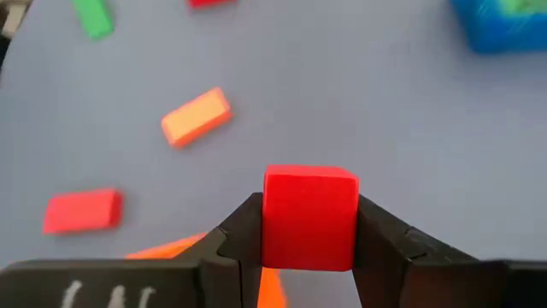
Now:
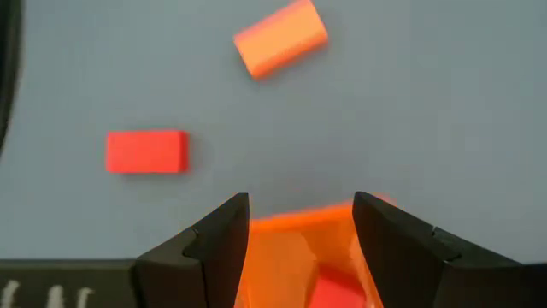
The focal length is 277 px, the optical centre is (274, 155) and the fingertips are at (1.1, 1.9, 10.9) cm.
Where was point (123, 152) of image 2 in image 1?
[61, 213]
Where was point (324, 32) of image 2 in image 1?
[229, 109]
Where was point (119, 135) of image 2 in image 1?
[58, 197]
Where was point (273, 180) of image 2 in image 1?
[189, 226]
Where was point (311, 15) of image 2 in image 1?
[221, 98]
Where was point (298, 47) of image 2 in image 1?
[211, 121]
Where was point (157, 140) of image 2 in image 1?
[92, 198]
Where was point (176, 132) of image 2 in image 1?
[110, 190]
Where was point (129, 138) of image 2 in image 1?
[67, 199]
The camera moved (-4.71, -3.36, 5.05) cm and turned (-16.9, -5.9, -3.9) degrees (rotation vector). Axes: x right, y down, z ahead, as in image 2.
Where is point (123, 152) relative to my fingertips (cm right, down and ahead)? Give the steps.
Match in image 1: (61, 213)
Lens distortion: small
With the camera's turn undone = (61, 213) rotated by (16.9, 5.9, 3.9) degrees = (105, 117)
Shift in y = 117 − 152 = -35 px
Pixels from centre = 117 − 155 = -38 px
Depth = (focal length × move down − pixels from centre × move ahead) / shift = (277 × (-3.36) − (-38) × 5.05) / (-35) = (-930.72 − (-191.9)) / (-35) = -738.82 / (-35) = 21.1 cm
Right of the camera ≈ -11.7 cm
Down from the camera ≈ -0.2 cm
Offset = (right, down, depth) − fingertips = (-11.7, -0.2, 21.1) − (1.1, 1.9, 10.9) = (-12.8, -2.1, 10.2) cm
Would the fingertips close on that exact spot? no
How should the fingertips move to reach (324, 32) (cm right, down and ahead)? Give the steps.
Match in image 1: (229, 109)
Lens distortion: small
With the camera's turn undone = (229, 109) rotated by (16.9, 5.9, 3.9) degrees = (261, 17)
Shift in x = 261 − 324 = -63 px
Pixels from centre = 261 − 274 = -13 px
Depth = (focal length × move right − pixels from centre × move ahead) / shift = (277 × (-4.71) − (-13) × 5.05) / (-63) = (-1304.67 − (-65.65)) / (-63) = -1239.02 / (-63) = 19.7 cm
Right of the camera = (x − centre x) × depth / focal length = (324 − 274) × 19.7 / 277 = 3.6 cm
Down from the camera = (y − centre y) × depth / focal length = (32 − 155) × 19.7 / 277 = -8.7 cm
Offset = (right, down, depth) − fingertips = (3.6, -8.7, 19.7) − (1.1, 1.9, 10.9) = (2.5, -10.6, 8.8) cm
Would the fingertips close on that exact spot? no
